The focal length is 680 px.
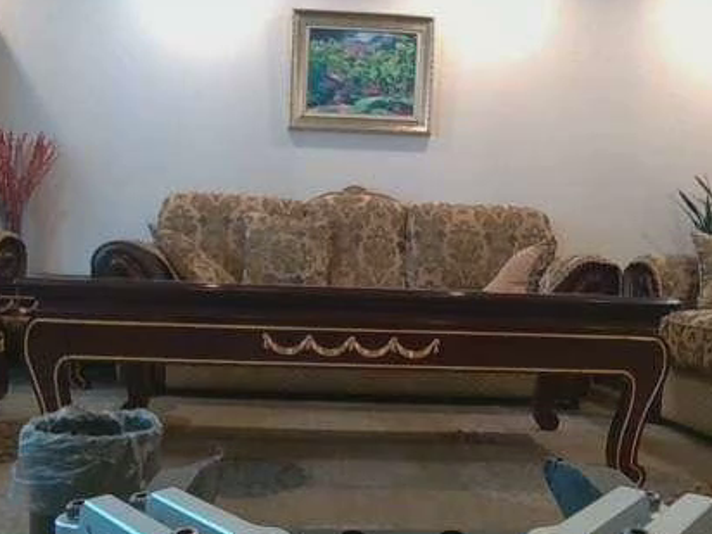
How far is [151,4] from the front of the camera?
3.82 meters

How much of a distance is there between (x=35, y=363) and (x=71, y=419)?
54.4 centimetres

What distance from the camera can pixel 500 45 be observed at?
12.776 ft

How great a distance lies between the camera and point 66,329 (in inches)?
67.40

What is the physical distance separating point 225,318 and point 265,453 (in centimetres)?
53.0

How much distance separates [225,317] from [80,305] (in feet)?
1.21

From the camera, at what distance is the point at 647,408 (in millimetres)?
1768

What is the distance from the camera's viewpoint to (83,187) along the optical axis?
3.77 meters

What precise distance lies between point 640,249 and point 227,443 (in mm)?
2752

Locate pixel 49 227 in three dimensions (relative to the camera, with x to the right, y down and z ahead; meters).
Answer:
(-1.702, -0.218, 3.758)

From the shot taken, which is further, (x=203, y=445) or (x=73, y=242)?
(x=73, y=242)

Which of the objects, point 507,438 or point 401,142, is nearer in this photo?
point 507,438

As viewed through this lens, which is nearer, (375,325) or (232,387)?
(375,325)

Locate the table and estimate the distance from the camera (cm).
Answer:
[346,336], 174.3 cm

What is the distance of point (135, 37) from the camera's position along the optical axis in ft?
12.50

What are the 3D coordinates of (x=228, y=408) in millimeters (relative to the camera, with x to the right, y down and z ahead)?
(-511, 572, 2686)

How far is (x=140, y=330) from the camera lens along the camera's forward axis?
1.72 meters

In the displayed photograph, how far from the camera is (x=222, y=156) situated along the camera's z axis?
3.82 metres

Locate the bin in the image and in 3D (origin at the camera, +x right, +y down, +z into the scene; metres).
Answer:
[83, 477], at (-0.446, 0.346, 1.080)
